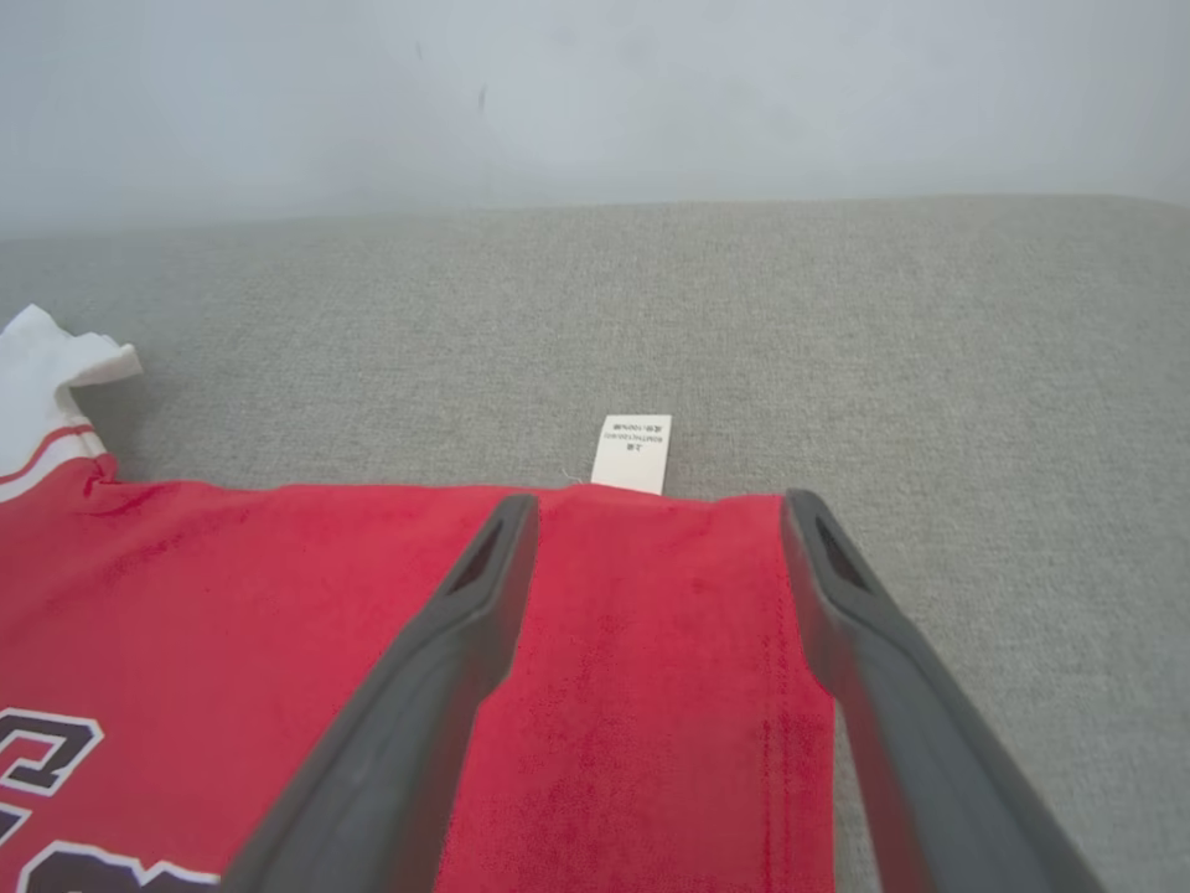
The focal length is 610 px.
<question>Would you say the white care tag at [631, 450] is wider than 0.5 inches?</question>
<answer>Yep</answer>
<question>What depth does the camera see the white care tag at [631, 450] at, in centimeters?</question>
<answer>Looks like 23.2 centimeters.</answer>
